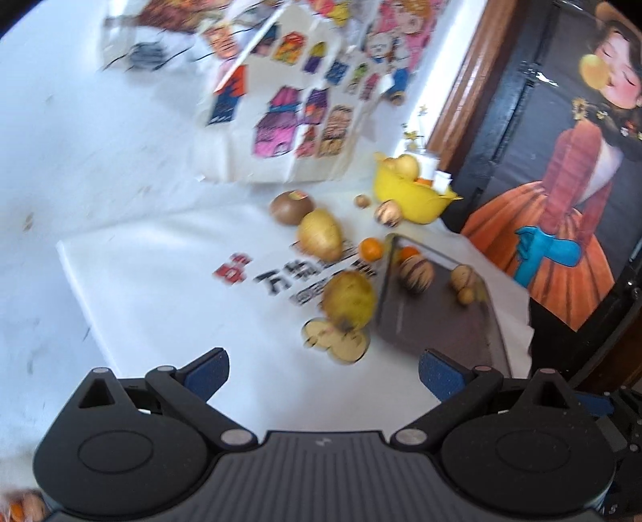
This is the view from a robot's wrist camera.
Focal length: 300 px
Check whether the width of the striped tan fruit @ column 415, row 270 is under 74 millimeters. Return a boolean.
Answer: true
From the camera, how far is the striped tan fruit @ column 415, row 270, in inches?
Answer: approx. 15.4 inches
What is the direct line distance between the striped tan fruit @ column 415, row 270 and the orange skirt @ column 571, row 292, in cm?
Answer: approx. 83.2 centimeters
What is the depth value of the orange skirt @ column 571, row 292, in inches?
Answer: approx. 30.2 inches
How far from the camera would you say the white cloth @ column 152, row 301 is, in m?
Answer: approx. 0.229 meters
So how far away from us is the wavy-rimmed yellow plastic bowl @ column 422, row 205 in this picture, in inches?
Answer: approx. 23.4 inches
